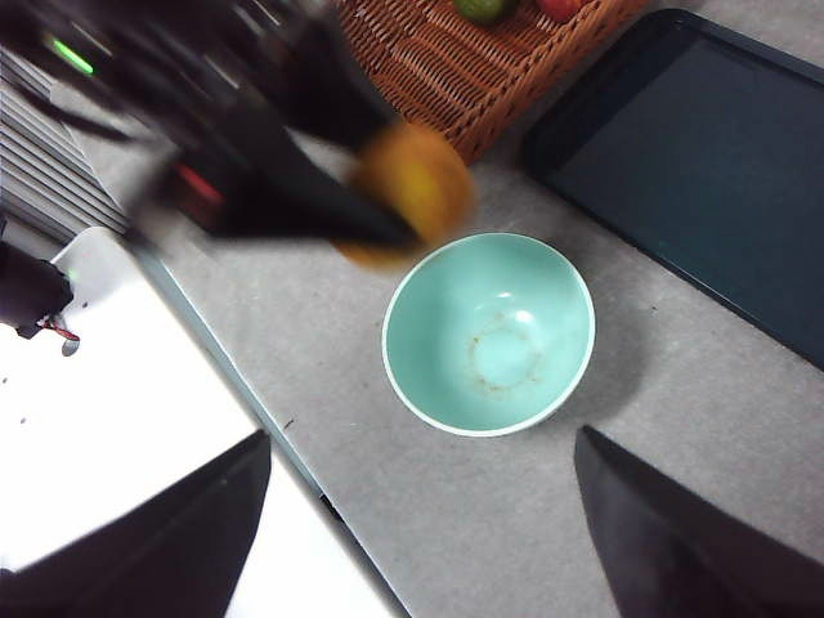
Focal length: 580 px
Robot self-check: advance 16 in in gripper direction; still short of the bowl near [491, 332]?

no

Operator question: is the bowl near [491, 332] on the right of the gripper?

yes

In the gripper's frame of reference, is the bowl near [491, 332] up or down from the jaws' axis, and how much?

down by 8.0 cm

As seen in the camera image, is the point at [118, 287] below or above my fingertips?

above

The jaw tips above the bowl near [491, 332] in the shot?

no

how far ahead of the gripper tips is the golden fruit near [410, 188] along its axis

around 10.4 cm

